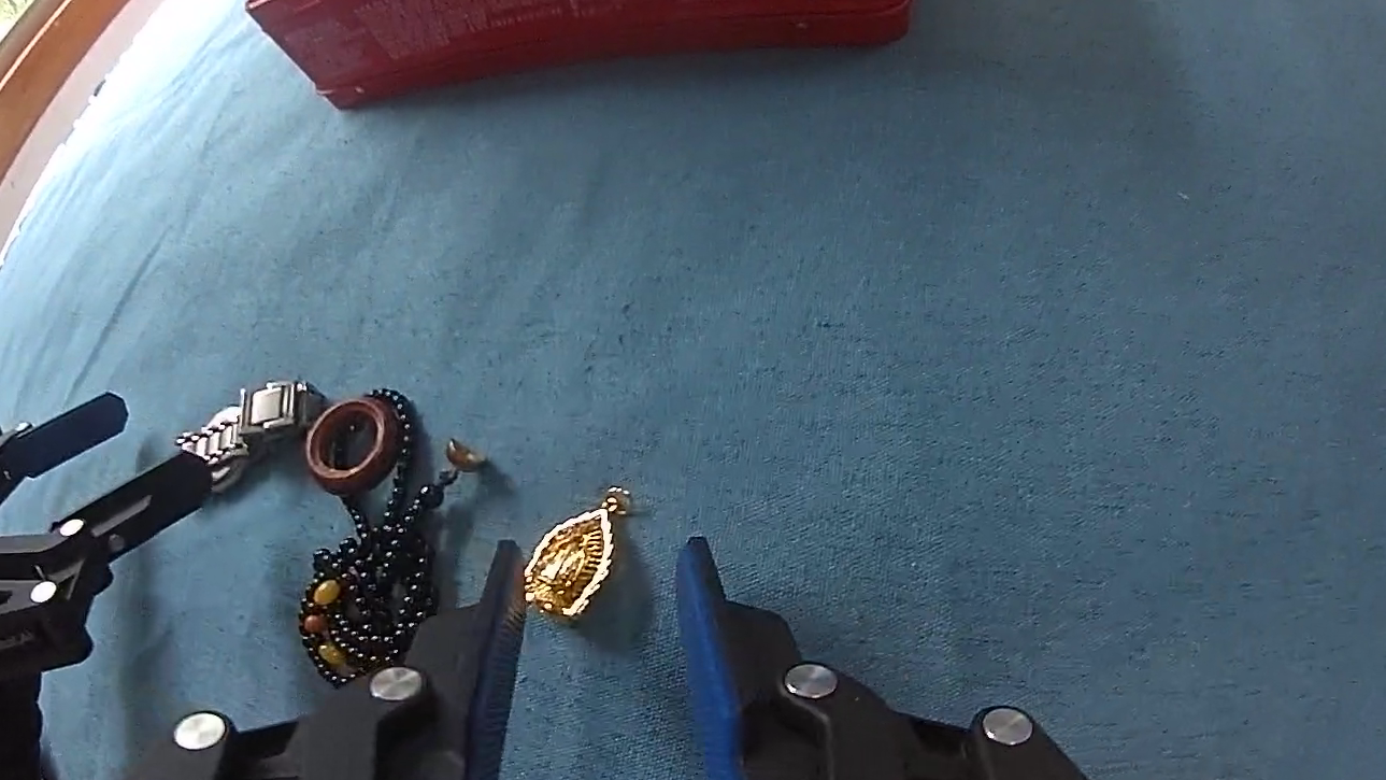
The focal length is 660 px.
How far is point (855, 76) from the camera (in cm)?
16.7
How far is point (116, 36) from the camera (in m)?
1.10
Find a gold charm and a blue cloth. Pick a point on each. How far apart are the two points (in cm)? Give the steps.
Gold charm: pixel (573, 556), depth: about 14.2 cm
Blue cloth: pixel (1032, 342), depth: about 12.3 cm
Offset in the image plane: about 11.2 cm
Depth offset = 14.2 - 12.3 = 1.9 cm
Distance = sqrt(offset in the image plane^2 + depth offset^2) = sqrt(11.2^2 + 1.9^2) = 11.4 cm
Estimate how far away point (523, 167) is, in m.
0.20
